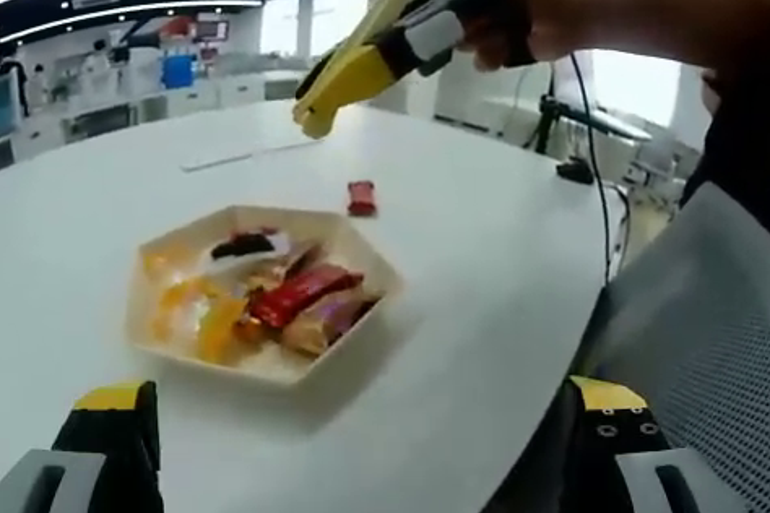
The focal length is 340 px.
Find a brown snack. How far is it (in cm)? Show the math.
Pixel: (312, 331)
Edges: (315, 303), (343, 333)
Apparent size = √((343 − 315)² + (333 − 303)²) = 41 px
Real size ≈ 2.7 cm
Depth = focal length × real size / apparent size = 340 × 2.7 / 41 = 22.4 cm
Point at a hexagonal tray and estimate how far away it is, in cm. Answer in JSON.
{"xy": [280, 367], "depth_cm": 20.0}
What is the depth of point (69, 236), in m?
0.318
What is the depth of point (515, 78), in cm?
397.4
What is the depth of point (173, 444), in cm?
14.6
